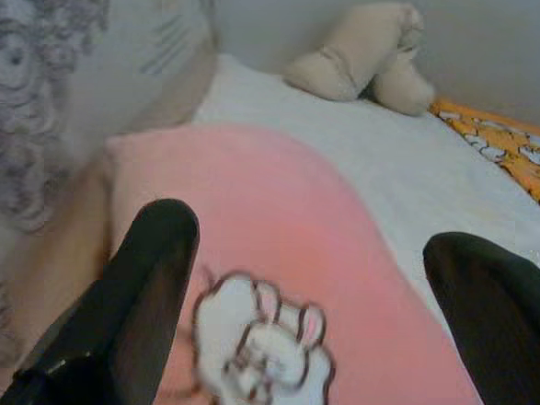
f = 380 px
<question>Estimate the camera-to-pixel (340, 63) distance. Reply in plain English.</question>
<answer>The estimated depth of pixel (340, 63) from the camera is 116.8 centimetres.</answer>
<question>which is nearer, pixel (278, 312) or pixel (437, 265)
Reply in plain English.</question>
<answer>For pixel (278, 312) versus pixel (437, 265), closer to the camera is pixel (437, 265).</answer>
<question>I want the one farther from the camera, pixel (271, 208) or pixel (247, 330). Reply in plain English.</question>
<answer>When pixel (271, 208) and pixel (247, 330) are compared by camera distance, the farther is pixel (271, 208).</answer>
